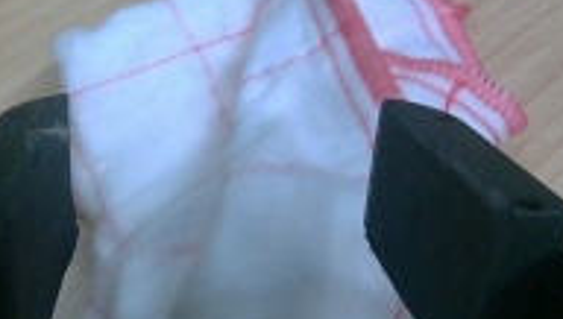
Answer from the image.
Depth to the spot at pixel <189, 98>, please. 190 mm.
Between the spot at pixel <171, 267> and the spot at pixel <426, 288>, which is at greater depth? The spot at pixel <171, 267>.
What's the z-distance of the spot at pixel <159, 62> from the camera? 194 mm.
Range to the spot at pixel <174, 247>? 165 mm.
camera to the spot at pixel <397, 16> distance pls 223 mm.
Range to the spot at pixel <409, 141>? 97 mm.
